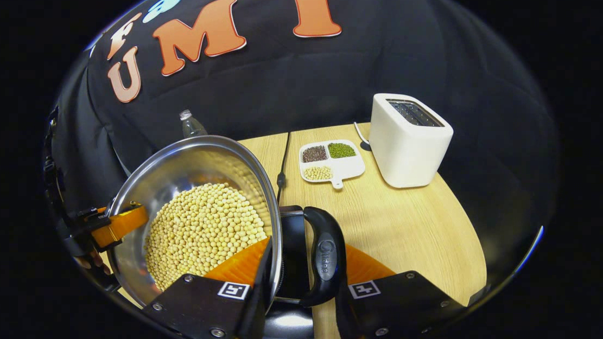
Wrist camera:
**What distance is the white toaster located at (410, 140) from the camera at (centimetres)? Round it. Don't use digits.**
Twenty-four centimetres

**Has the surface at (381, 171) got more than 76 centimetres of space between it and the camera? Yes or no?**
No

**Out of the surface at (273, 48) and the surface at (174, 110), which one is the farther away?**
The surface at (174, 110)

